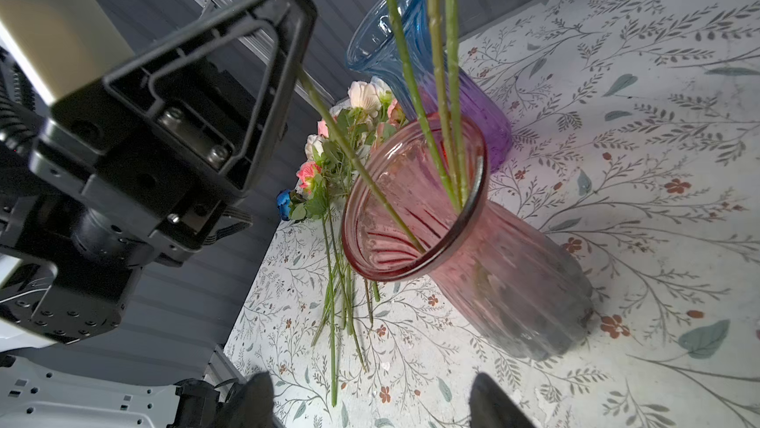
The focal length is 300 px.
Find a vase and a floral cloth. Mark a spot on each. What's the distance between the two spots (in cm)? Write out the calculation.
Vase: pixel (507, 277), depth: about 19.0 cm
Floral cloth: pixel (645, 78), depth: about 31.0 cm
Offset across the image: about 26.6 cm
Depth offset = 31.0 - 19.0 = 12.0 cm
Straight-line distance = sqrt(offset across the image^2 + depth offset^2) = sqrt(26.6^2 + 12.0^2) = 29.2 cm
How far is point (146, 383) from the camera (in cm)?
67.3
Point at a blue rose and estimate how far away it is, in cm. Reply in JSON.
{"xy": [285, 204], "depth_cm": 77.0}
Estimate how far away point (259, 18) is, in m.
0.10
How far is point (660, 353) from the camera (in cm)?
22.0
